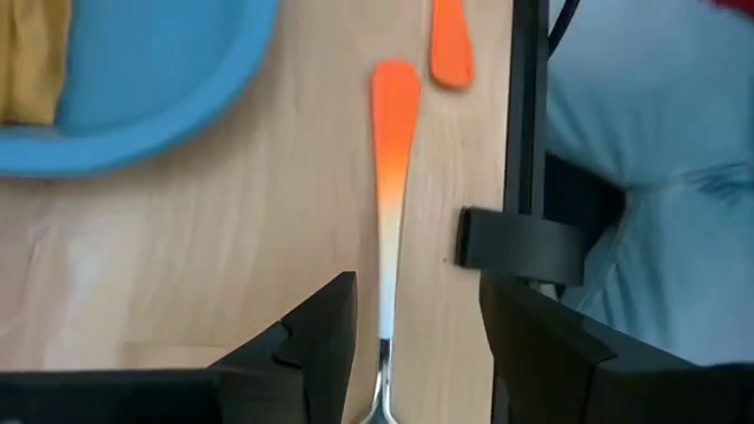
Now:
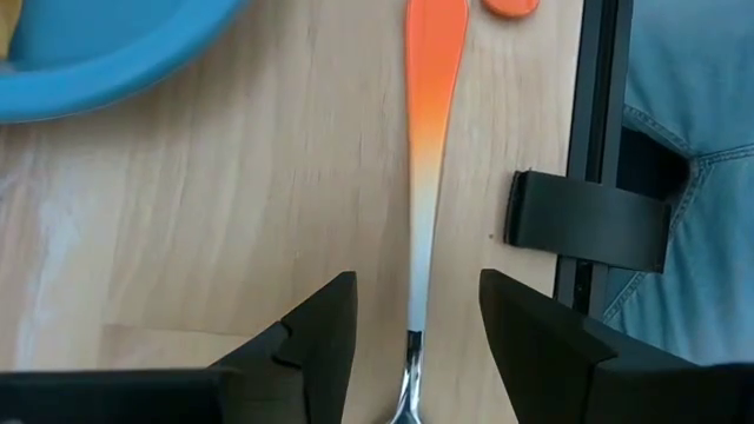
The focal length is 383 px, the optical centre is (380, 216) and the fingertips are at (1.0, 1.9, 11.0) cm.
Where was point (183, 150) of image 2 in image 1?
[192, 194]
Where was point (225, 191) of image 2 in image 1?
[227, 227]
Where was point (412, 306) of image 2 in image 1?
[382, 318]
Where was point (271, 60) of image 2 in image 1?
[264, 123]
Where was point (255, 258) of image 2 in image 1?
[252, 281]
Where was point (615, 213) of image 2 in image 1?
[545, 239]
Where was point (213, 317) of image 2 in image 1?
[219, 332]
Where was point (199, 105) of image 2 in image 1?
[206, 159]
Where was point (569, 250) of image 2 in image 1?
[509, 269]
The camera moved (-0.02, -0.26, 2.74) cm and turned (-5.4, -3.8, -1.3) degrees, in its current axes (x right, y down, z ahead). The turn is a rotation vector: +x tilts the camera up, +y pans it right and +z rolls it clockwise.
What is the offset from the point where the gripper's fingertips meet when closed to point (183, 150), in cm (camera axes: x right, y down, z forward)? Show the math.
Same point in image 1: (192, 194)
Lens distortion: small
Without the rotation = (192, 194) rotated by (5.4, 3.8, 1.3) degrees = (222, 155)
Shift in x = 222 − 183 = 39 px
Pixels from centre = 222 − 380 = -158 px
Depth = (focal length × move right − pixels from centre × move ahead) ÷ shift = (383 × (-0.02) − (-158) × 2.74) ÷ 39 = (-7.66 − (-432.92)) ÷ 39 = 425.26 ÷ 39 = 10.9 cm
Right of the camera = (x − centre x) × depth ÷ focal length = (183 − 380) × 10.9 ÷ 383 = -5.6 cm
Down from the camera = (y − centre y) × depth ÷ focal length = (150 − 216) × 10.9 ÷ 383 = -1.9 cm
Offset = (right, down, depth) − fingertips = (-5.6, -1.9, 10.9) − (1.0, 1.9, 11.0) = (-6.6, -3.8, -0.1) cm
Between the fingers? no
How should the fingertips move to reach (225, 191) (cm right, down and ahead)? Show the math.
Same point in image 1: (227, 227)
Lens distortion: small
Without the rotation = (227, 227) rotated by (5.4, 3.8, 1.3) degrees = (256, 188)
Shift in x = 256 − 225 = 31 px
Pixels from centre = 256 − 380 = -124 px
Depth = (focal length × move right − pixels from centre × move ahead) ÷ shift = (383 × (-0.02) − (-124) × 2.74) ÷ 31 = (-7.66 − (-339.76)) ÷ 31 = 332.1 ÷ 31 = 10.7 cm
Right of the camera = (x − centre x) × depth ÷ focal length = (225 − 380) × 10.7 ÷ 383 = -4.3 cm
Down from the camera = (y − centre y) × depth ÷ focal length = (191 − 216) × 10.7 ÷ 383 = -0.7 cm
Offset = (right, down, depth) − fingertips = (-4.3, -0.7, 10.7) − (1.0, 1.9, 11.0) = (-5.3, -2.6, -0.3) cm
Between the fingers? no
